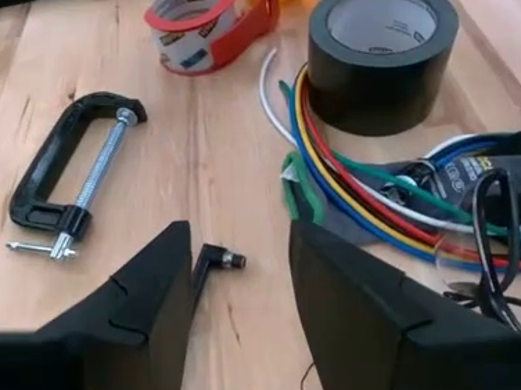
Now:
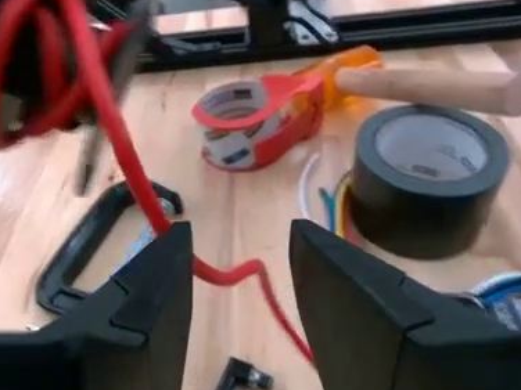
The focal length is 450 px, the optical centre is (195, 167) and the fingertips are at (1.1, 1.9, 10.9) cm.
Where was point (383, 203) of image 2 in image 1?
[337, 84]
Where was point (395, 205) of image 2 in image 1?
[349, 83]
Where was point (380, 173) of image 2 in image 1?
[333, 53]
